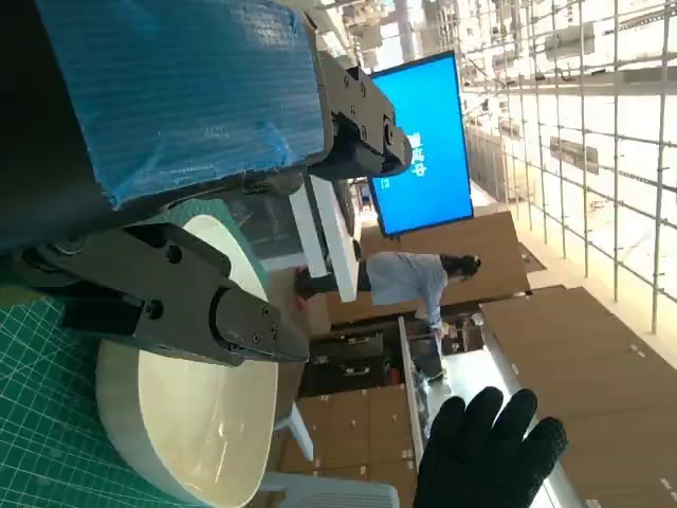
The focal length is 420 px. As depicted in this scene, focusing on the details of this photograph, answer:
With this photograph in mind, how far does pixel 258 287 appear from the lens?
464 mm

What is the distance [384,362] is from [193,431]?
2737mm

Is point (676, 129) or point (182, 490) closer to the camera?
point (182, 490)

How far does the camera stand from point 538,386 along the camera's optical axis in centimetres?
246.6

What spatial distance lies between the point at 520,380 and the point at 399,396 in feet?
2.465

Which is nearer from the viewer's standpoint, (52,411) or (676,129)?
(52,411)

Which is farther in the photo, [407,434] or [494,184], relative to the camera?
[494,184]

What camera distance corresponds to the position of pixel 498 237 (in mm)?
3651

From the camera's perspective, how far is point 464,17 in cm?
421.8

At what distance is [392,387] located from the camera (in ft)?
8.892

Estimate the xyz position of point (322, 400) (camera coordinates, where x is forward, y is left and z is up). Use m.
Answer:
(2.702, 0.098, -0.938)

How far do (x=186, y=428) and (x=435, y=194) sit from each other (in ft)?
4.449

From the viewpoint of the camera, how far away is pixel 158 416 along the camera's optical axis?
12.63 inches

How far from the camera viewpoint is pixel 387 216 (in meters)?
1.653

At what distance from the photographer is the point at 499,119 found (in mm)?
4713

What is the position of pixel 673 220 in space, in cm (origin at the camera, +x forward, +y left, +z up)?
(307.0, -251.4, 26.9)

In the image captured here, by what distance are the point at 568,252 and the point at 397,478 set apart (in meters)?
3.222
